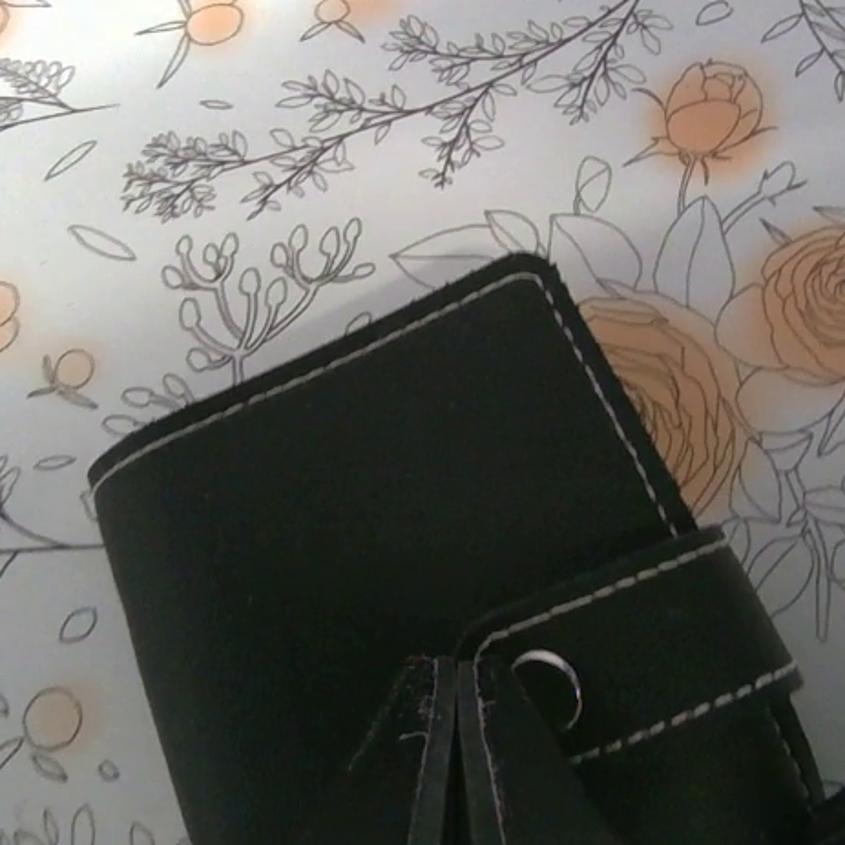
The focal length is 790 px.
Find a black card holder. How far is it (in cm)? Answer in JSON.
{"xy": [400, 515], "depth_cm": 10.4}
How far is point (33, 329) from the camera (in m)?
0.134
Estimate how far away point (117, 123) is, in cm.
14.3
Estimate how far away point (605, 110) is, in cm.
13.6
